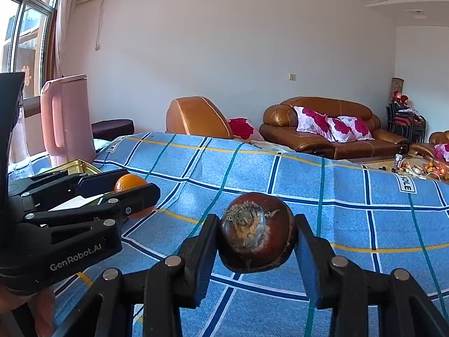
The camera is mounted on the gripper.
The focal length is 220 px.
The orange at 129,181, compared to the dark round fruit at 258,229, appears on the left side in the image.
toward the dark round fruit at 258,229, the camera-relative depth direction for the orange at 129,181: closer
